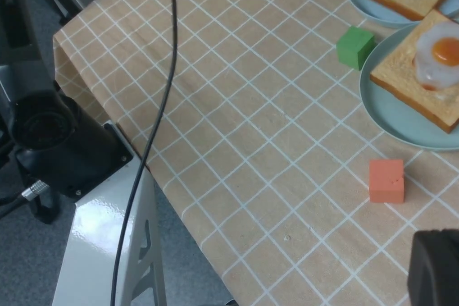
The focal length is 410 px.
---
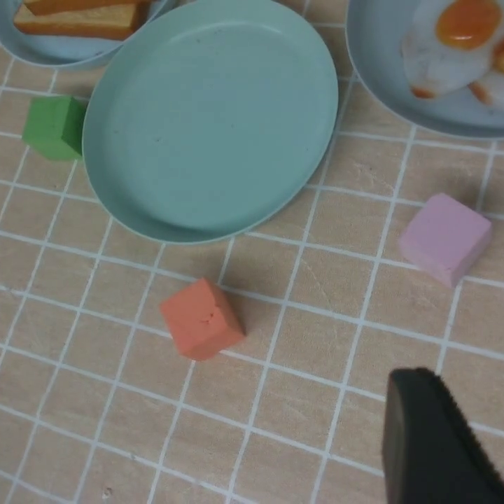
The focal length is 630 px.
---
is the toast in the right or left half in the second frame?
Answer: left
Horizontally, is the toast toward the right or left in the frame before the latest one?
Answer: right
